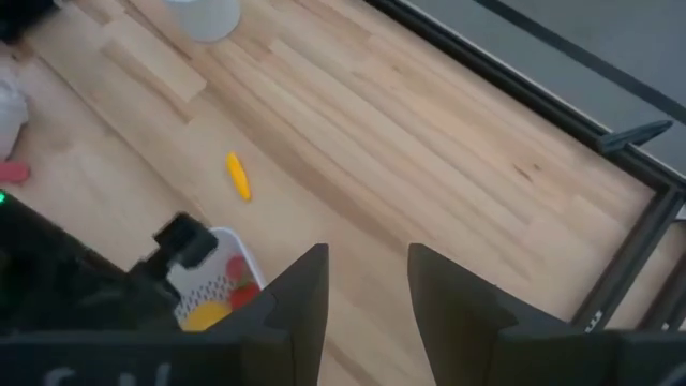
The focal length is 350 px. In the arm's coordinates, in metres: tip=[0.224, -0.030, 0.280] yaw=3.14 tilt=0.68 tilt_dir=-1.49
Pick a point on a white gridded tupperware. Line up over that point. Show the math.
White gridded tupperware: at (200, 283)
Spot straight below the gripper: (369, 295)
Gap right in the picture ≈ -0.196 m
Gap up in the picture ≈ 0.014 m
Picture right, in the arm's axes = (cos(yaw), sin(yaw)) = (cos(3.14), sin(3.14)) = (-1.000, 0.002)
Picture up, in the arm's axes = (-sin(yaw), cos(yaw)) = (-0.002, -1.000)
Move = gap right · picture right + gap up · picture up = -0.196 · (-1.000, 0.002) + 0.014 · (-0.002, -1.000) = (0.196, -0.014) m
Target = tip + move = (0.224, -0.030) + (0.196, -0.014) = (0.420, -0.044) m
Length of the move = √(0.196² + (-0.014)²) = 0.196 m
Lined up to begin with (within 0.02 m)? 0.196 ≥ 0.02, so no
